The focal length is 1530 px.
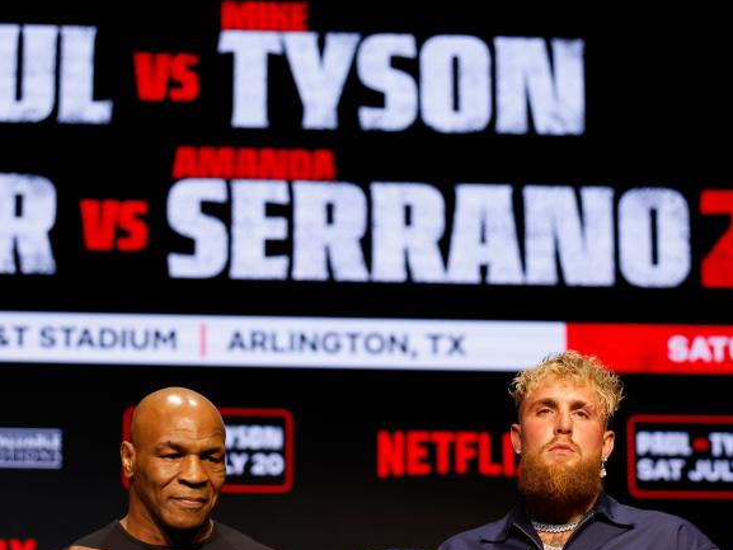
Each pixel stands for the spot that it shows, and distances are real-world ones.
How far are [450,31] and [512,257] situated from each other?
2.62 feet

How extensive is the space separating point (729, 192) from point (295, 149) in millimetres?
1433

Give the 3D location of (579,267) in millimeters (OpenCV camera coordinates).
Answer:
(689, -25, 4959)

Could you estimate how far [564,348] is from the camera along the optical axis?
4.84 meters

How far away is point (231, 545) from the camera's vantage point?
3062mm

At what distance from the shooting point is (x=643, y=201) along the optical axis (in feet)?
16.4

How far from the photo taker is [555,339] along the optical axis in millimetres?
4879

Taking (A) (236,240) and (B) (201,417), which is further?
(A) (236,240)

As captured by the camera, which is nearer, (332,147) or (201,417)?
(201,417)

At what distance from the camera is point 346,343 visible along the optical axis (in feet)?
15.9

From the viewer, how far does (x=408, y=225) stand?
16.2 ft

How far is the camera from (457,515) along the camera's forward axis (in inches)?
188

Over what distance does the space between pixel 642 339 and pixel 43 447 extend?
1.91m

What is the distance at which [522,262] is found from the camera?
4.94 metres

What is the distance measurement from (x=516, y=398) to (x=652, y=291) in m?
1.67

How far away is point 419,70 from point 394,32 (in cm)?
16

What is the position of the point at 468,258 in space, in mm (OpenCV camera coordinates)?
(327, -53, 4934)

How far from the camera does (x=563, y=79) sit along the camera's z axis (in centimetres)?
509

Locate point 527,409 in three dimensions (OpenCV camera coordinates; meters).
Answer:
(0.35, 0.29, 3.30)

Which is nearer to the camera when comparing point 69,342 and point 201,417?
point 201,417

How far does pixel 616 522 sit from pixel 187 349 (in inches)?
76.5
